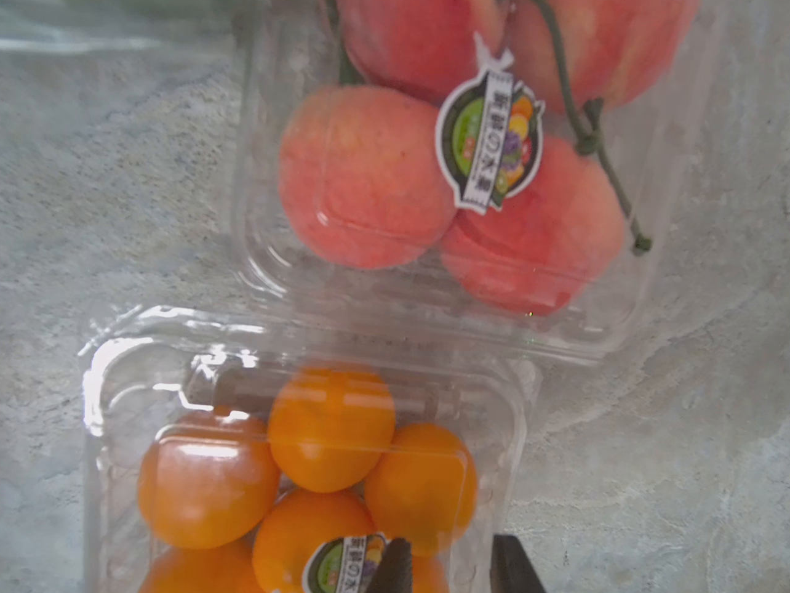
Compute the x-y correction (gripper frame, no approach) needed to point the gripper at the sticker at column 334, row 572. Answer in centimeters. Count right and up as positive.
-3.3, -2.2
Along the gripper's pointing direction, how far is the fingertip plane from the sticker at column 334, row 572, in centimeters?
1.1
